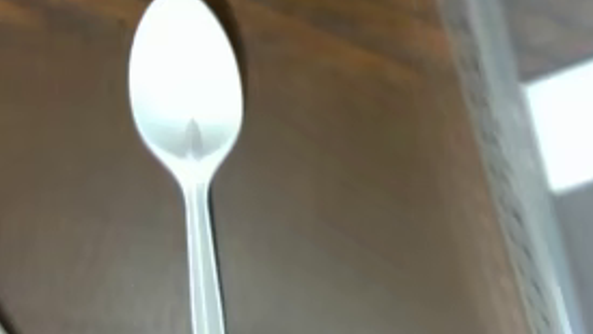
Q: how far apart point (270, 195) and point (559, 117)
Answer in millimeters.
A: Just about 117 mm.
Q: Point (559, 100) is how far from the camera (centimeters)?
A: About 26.5 cm from the camera.
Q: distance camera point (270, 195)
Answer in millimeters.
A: The depth is 268 mm.
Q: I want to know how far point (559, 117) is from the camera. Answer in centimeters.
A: Point (559, 117) sits about 26.6 cm away.
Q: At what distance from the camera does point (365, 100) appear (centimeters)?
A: I'd say 26.4 cm.
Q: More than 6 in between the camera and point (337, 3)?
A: Yes.
